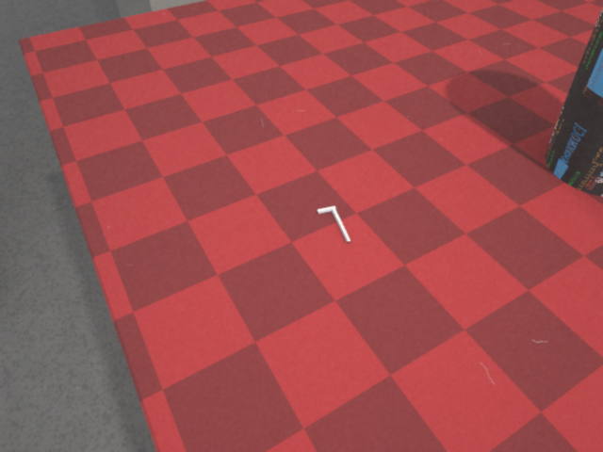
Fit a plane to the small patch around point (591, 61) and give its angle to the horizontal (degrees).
86
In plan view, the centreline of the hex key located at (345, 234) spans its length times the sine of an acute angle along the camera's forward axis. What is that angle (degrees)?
74
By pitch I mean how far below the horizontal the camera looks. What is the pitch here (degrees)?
48
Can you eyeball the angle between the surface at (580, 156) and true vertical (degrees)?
6
